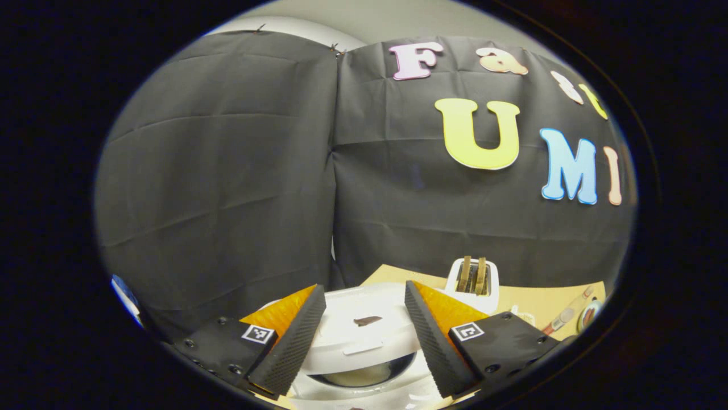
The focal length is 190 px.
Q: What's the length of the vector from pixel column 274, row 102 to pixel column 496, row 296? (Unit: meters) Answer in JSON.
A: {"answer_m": 1.107}
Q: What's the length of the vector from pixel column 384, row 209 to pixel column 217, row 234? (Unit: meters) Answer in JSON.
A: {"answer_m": 0.740}
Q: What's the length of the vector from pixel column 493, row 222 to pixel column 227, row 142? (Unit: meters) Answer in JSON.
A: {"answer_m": 1.097}
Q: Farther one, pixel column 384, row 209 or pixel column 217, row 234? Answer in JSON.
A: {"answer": "pixel column 384, row 209"}
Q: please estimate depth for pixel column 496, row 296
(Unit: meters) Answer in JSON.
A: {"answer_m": 0.274}
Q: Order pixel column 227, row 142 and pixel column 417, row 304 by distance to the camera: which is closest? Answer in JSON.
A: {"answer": "pixel column 417, row 304"}
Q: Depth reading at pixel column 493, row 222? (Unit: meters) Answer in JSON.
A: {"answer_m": 0.576}
